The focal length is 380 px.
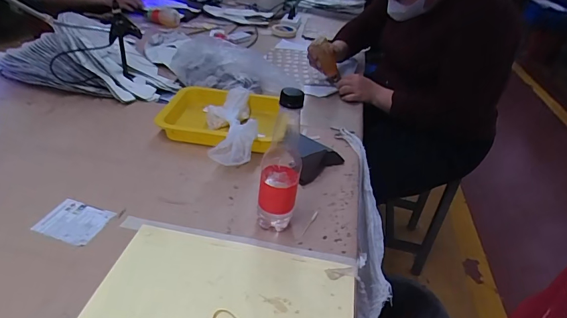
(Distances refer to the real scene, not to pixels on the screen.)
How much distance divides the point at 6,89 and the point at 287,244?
0.710m

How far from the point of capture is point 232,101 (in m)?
0.833

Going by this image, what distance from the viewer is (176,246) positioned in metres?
0.533

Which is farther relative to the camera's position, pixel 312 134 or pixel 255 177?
pixel 312 134

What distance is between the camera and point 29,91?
83.3cm

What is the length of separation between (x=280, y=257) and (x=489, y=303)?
1231 millimetres

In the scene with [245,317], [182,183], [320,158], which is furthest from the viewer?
[320,158]

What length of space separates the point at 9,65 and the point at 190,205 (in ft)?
1.988

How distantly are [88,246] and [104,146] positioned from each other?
0.791 ft

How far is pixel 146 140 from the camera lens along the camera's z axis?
0.742 meters

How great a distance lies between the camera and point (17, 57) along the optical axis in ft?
2.850

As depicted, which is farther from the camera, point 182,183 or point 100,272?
point 182,183

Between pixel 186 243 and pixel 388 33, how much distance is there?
85.7 centimetres

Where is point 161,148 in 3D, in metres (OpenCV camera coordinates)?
(-0.230, -0.019, 0.727)

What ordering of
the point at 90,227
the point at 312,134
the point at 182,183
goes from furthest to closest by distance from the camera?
the point at 312,134, the point at 182,183, the point at 90,227

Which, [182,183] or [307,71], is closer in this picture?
[182,183]

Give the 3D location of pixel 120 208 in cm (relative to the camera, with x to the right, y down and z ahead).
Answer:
(-24.5, 7.5, 58.1)

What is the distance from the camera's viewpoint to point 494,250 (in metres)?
2.256

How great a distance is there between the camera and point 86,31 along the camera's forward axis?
34.46 inches

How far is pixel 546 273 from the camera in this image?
218.5 centimetres

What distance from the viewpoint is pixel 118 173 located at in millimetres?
641

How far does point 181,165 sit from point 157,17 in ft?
3.204

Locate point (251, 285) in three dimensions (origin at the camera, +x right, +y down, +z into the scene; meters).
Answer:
(-0.041, 0.162, 0.492)
